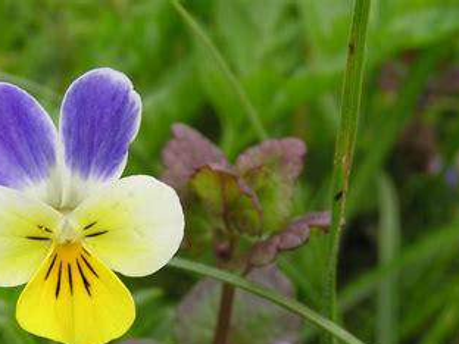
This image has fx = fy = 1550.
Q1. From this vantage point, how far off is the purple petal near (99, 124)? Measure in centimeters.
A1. approximately 14.1 centimeters

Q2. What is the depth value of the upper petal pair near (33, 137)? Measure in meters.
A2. approximately 0.142 meters

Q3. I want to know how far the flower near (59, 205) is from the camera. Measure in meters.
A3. approximately 0.147 meters

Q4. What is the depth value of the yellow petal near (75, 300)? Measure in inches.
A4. approximately 5.6 inches

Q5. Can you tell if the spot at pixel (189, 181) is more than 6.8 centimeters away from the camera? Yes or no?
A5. yes

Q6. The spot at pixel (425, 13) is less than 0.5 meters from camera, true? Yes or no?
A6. yes

